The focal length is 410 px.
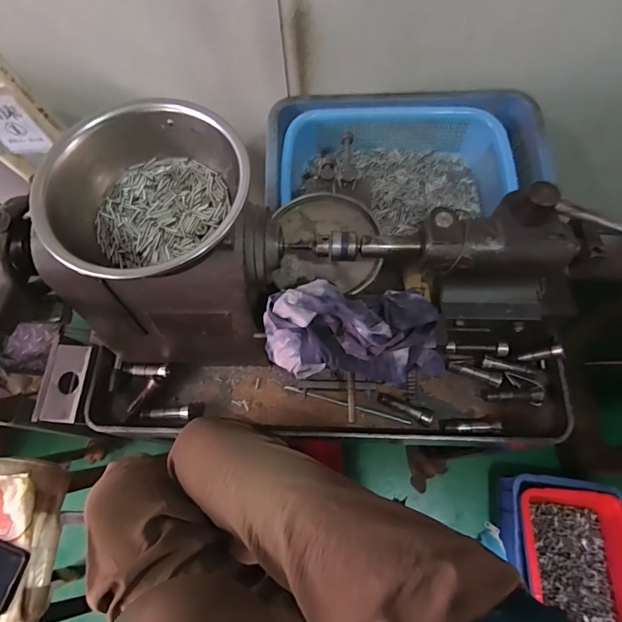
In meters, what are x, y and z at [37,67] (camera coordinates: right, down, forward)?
(-0.509, -0.453, 0.766)

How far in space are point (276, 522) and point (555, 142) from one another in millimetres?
859

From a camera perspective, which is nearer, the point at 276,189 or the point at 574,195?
the point at 276,189

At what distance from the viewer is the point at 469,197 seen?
2.235 feet

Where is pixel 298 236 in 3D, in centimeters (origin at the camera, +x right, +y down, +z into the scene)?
(-1.6, -9.5, 52.5)

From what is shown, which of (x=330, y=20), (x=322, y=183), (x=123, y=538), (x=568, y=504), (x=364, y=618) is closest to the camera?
(x=364, y=618)

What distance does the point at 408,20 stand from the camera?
2.259 ft

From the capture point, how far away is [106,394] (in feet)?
2.04

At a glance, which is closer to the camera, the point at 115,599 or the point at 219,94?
the point at 115,599

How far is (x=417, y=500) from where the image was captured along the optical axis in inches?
46.68

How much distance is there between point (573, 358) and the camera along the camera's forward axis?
1.21 metres

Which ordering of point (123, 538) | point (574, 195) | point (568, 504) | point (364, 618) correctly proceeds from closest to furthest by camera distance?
1. point (364, 618)
2. point (123, 538)
3. point (574, 195)
4. point (568, 504)

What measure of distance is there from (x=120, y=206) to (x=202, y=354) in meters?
0.27

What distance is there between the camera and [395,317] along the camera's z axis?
16.20 inches

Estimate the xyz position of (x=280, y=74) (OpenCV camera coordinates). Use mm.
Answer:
(-55, -433, 752)

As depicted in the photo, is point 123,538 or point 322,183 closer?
point 123,538

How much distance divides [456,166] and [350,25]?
29.2 centimetres

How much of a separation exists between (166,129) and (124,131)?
3.8 centimetres

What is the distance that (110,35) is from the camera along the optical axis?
2.318 feet

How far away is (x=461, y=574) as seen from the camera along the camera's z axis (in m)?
0.39

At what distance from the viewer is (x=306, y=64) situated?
0.73 m

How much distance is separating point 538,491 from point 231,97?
3.807 ft

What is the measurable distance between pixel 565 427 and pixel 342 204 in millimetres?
428
